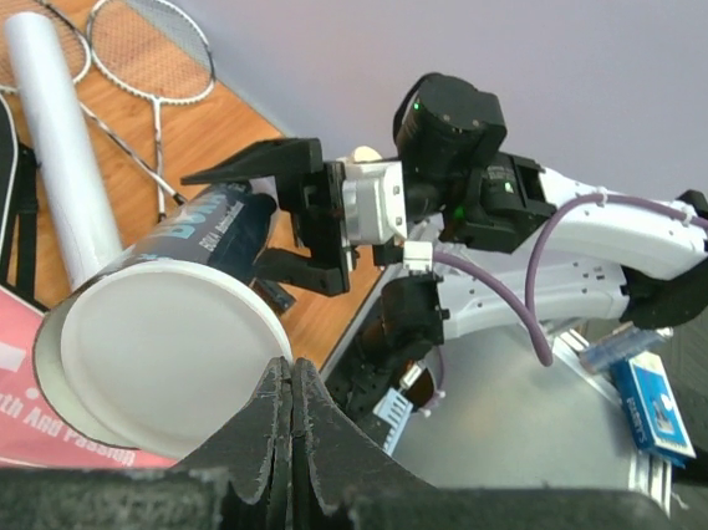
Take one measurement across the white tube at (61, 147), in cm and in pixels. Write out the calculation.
Actual size ≈ 5.8 cm
Edge pixels: (37, 154), (88, 140)
Size in the image = √((88 − 37)² + (154 − 140)²) = 53 px
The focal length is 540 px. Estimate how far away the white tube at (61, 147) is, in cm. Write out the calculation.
Distance = focal length × actual size / size in the image = 540 × 5.8 / 53 = 59.1 cm
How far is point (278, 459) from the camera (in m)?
0.083
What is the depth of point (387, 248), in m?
0.346
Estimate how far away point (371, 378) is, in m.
0.702
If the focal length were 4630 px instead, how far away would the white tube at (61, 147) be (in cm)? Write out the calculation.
Distance = focal length × actual size / size in the image = 4630 × 5.8 / 53 = 506.7 cm
